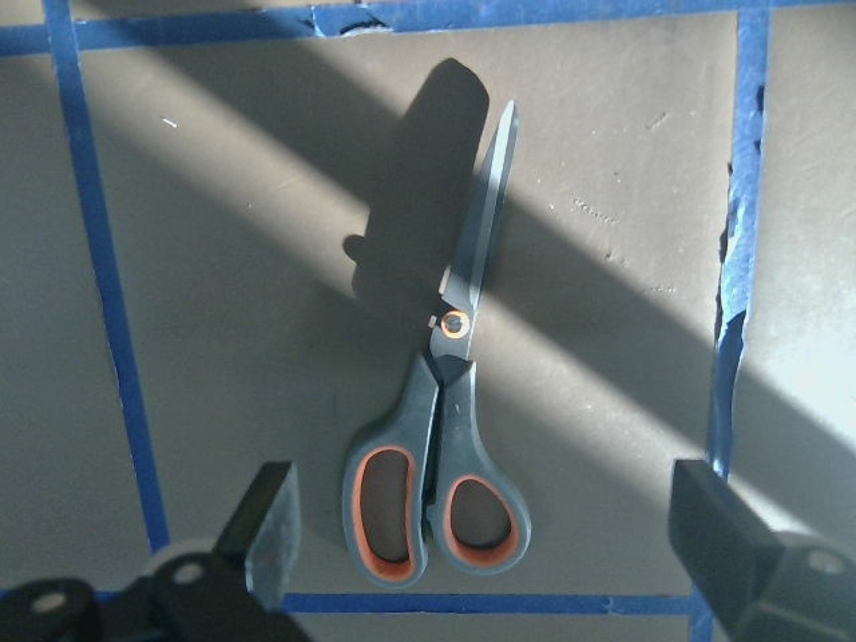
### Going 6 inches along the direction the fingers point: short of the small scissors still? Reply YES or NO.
NO

